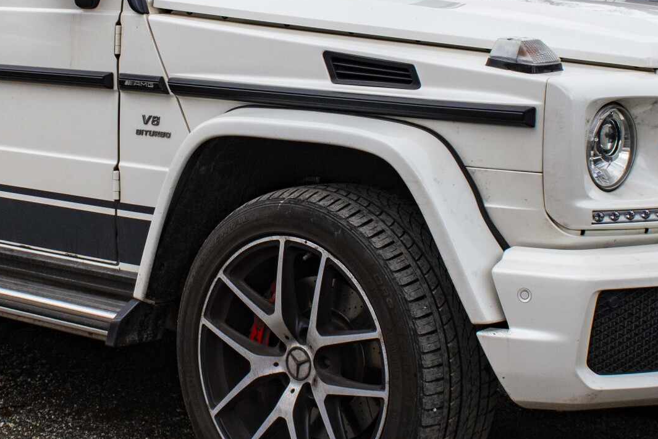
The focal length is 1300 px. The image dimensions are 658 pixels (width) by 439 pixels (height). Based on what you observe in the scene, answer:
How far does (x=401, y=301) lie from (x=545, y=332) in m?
0.34

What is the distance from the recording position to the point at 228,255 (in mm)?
3382

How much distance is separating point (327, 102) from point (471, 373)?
0.73 meters

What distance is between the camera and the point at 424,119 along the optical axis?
10.1ft

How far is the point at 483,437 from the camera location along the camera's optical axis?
320 centimetres

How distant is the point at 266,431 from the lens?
3.40 meters

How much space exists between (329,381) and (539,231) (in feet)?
2.20

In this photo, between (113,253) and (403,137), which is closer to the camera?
(403,137)

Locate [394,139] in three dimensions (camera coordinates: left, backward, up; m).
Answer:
(-0.15, -3.06, 0.19)

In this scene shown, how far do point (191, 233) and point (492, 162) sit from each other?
3.18 ft

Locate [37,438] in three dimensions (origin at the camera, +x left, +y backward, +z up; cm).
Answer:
(88, -396, -66)

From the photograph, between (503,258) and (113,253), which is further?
(113,253)

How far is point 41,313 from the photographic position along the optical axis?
3755 millimetres

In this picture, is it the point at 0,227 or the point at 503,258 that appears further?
the point at 0,227

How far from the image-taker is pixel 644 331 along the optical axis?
2957 mm

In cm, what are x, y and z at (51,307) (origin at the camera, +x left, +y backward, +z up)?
(80, -373, -25)

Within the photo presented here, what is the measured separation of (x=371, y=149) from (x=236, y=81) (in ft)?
1.56

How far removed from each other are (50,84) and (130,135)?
337mm

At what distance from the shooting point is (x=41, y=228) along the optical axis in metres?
3.88

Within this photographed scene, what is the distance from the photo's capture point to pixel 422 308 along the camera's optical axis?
3.06 m

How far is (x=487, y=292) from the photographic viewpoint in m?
2.98
